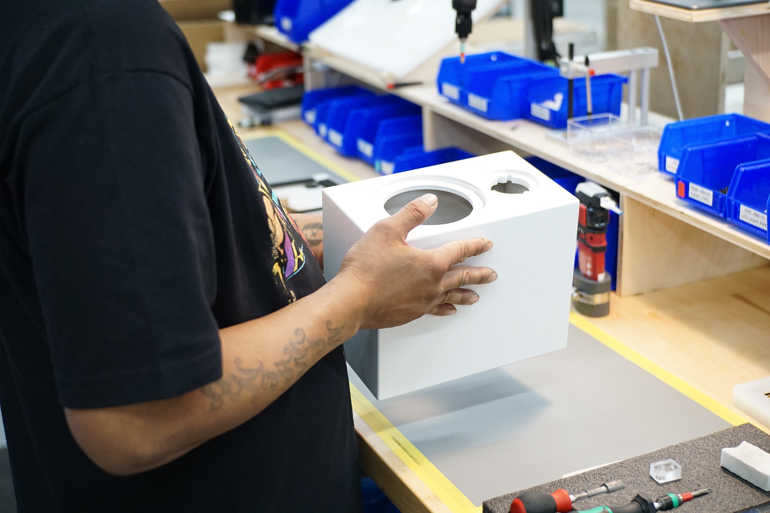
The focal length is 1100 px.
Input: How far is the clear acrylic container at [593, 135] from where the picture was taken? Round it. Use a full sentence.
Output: Along the camera's viewing axis, the clear acrylic container at [593, 135] is 180 cm out.
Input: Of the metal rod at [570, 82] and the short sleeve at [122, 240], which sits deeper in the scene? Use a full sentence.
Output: Of the two, the metal rod at [570, 82] and the short sleeve at [122, 240], the farther is the metal rod.
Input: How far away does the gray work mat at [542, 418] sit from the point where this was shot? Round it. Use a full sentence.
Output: The z-distance from the camera to the gray work mat at [542, 418] is 146 cm.
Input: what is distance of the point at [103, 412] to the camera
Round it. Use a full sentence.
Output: Looking through the camera, the point at [103, 412] is about 106 cm away.
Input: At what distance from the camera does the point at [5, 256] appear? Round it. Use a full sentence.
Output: Judging by eye, the point at [5, 256] is 110 cm from the camera.
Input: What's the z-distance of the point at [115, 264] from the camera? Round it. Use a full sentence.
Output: The distance from the camera to the point at [115, 264] comes out to 103 cm.
